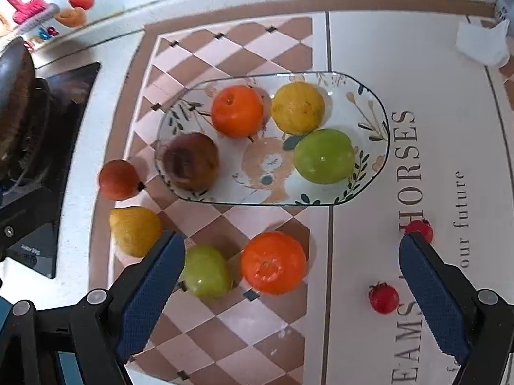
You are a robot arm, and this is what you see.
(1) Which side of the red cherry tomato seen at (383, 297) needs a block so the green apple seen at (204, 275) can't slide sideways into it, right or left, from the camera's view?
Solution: left
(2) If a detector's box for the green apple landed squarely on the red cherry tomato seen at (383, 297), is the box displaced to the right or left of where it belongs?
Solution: right
